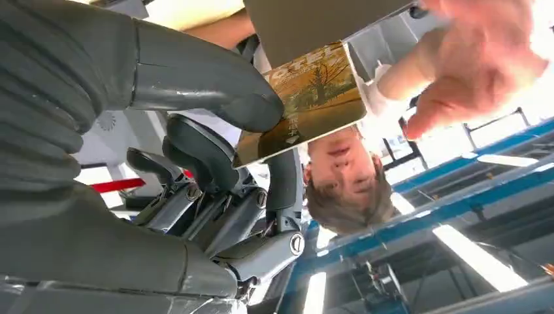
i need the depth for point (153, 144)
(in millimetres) 1574 millimetres
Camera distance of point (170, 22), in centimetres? 51.2 centimetres
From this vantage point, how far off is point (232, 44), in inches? 23.2 inches
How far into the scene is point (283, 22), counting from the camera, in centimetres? 26.2 centimetres
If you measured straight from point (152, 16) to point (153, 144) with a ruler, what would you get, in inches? 47.6 inches
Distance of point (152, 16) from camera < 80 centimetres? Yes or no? yes
